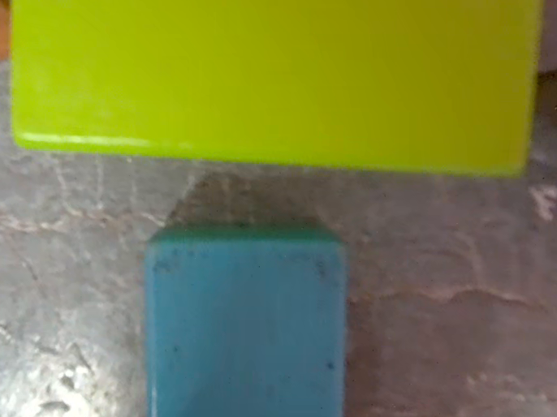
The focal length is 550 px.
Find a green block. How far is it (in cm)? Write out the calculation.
Pixel: (236, 21)
Opposite edges: (13, 14), (537, 36)
Apparent span = √((537 − 13)² + (36 − 14)²) = 524 px
Physical span ≈ 6.0 cm
Depth = focal length × physical span ÷ apparent span = 550 × 6.0 ÷ 524 = 6.3 cm
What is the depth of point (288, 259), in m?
0.080
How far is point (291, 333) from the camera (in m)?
0.080
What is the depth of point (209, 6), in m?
0.062
